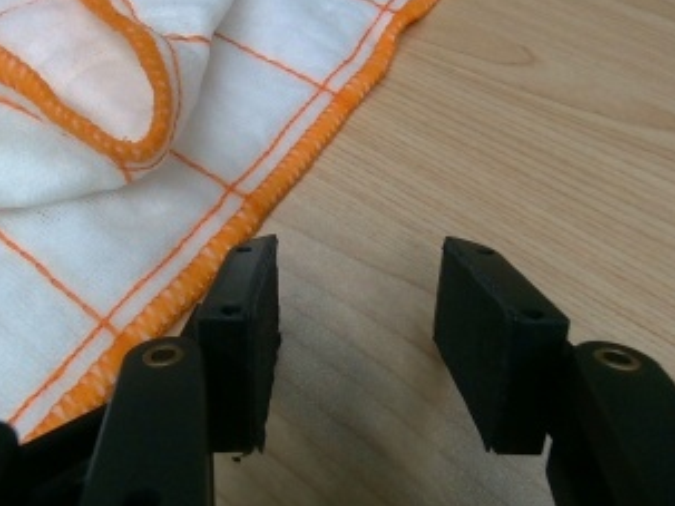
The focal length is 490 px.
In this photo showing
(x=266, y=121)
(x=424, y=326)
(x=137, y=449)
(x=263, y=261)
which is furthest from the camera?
(x=266, y=121)

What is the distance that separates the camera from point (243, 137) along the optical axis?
0.452 feet

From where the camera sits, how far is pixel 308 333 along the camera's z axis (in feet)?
0.366

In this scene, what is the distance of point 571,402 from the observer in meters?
0.068

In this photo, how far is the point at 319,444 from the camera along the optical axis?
0.328 feet

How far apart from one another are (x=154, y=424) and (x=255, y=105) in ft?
0.359

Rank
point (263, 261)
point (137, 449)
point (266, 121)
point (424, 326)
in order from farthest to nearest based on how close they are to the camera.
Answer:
1. point (266, 121)
2. point (424, 326)
3. point (263, 261)
4. point (137, 449)

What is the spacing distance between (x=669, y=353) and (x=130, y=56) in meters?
0.154

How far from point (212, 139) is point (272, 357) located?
2.68 inches

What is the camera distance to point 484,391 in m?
0.077

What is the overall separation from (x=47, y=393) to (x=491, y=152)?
12.9 centimetres

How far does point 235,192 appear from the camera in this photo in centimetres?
12.9

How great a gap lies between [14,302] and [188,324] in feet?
0.140

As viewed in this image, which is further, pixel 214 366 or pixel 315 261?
pixel 315 261

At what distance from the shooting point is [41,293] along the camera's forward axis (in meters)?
0.110

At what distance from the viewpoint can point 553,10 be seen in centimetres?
17.8

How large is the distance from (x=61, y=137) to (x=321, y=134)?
0.069 metres

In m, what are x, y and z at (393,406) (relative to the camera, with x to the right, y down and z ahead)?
(0.012, 0.033, 0.105)

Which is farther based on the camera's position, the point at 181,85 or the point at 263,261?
the point at 181,85

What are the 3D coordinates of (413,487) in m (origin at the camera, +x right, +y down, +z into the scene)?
(0.015, 0.047, 0.098)

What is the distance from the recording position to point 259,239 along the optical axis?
0.311ft

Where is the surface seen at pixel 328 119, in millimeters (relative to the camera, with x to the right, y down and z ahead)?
(-3, -39, 143)

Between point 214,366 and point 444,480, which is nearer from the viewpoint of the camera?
point 214,366
